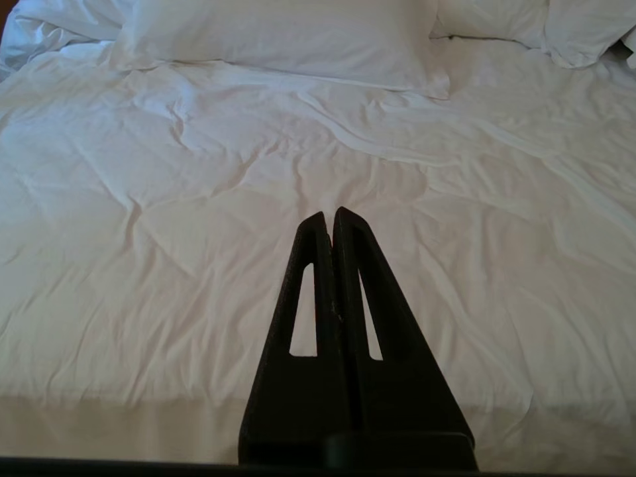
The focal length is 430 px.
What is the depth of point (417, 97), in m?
0.885
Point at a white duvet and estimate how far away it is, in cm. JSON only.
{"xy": [83, 220], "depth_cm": 62.7}
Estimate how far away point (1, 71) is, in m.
1.256
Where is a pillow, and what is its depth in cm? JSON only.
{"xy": [348, 40], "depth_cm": 92.8}
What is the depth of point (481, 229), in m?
0.587
